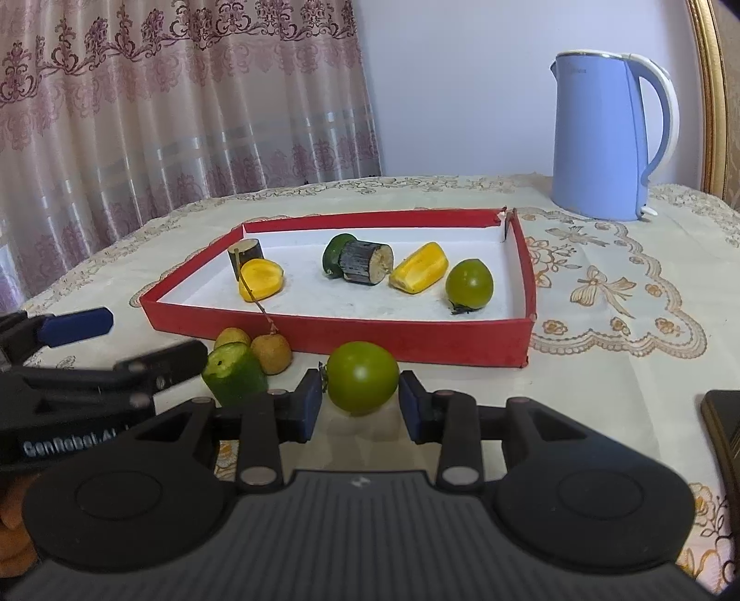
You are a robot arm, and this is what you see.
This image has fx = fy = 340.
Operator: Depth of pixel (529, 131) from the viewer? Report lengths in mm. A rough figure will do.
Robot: 1001 millimetres
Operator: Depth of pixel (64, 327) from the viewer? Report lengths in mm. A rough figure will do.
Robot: 153 millimetres
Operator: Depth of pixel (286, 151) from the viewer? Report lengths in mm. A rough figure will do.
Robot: 1151 millimetres
